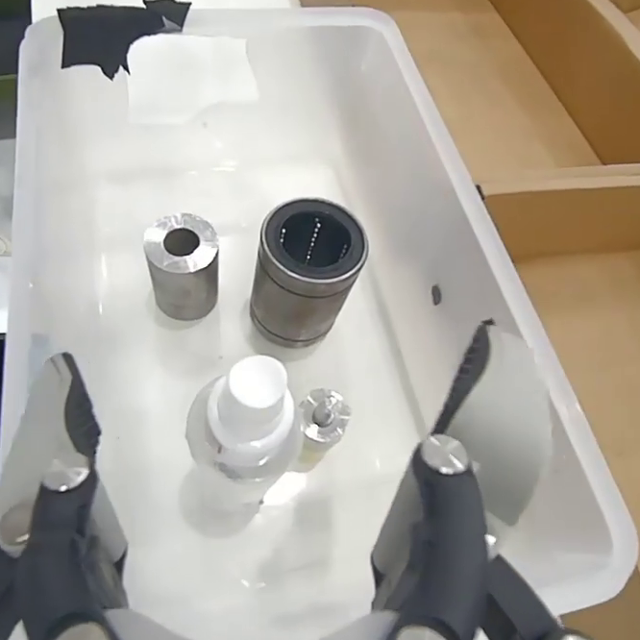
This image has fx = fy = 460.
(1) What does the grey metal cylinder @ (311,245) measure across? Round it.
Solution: To grasp the grey metal cylinder @ (311,245), the gripper must open about 5 cm.
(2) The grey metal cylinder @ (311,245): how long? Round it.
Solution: Measured along its longest side, the grey metal cylinder @ (311,245) is about 8 cm.
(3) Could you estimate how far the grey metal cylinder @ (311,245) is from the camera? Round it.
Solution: Looking through the camera, the grey metal cylinder @ (311,245) is about 24 cm away.
